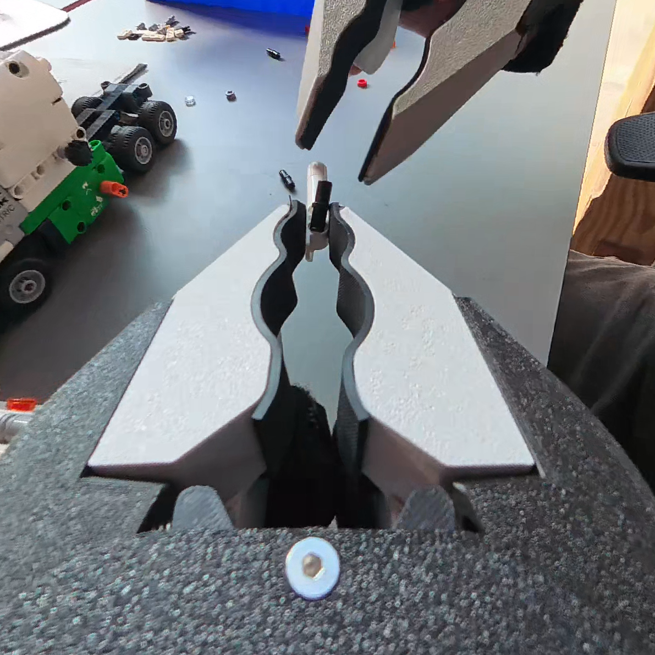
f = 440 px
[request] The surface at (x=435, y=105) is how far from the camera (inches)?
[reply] 5.2 inches
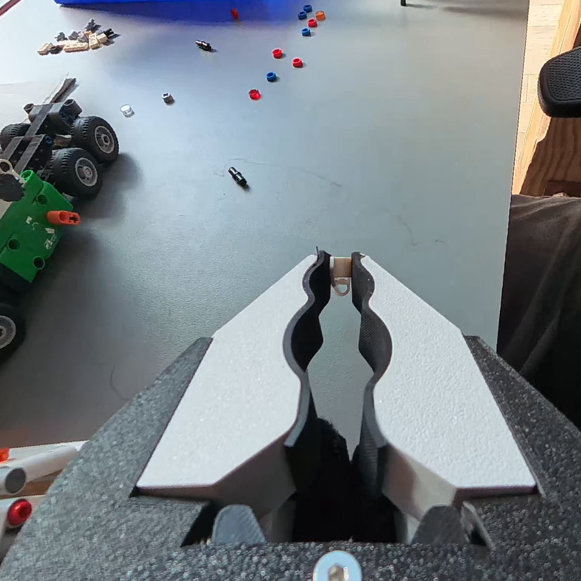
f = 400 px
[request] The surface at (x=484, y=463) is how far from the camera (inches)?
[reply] 2.5 inches
